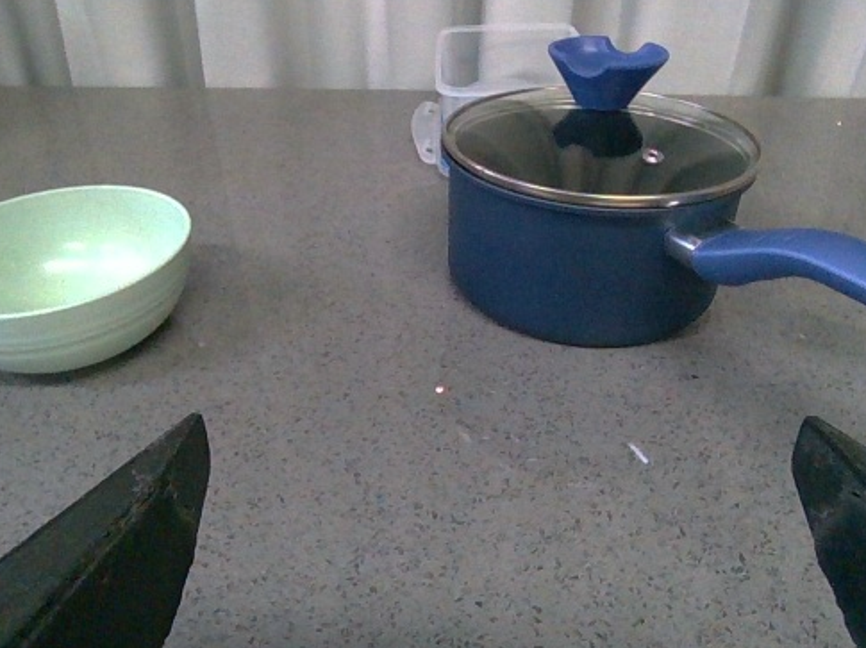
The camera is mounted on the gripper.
> In the picture, do the jaws of the gripper sit to the left or to the right of the green bowl at (x=45, y=282)?
right
> Would a 19 in advance along the gripper axis leave the fingertips short of the level of the green bowl at (x=45, y=282)? (Y/N)
N
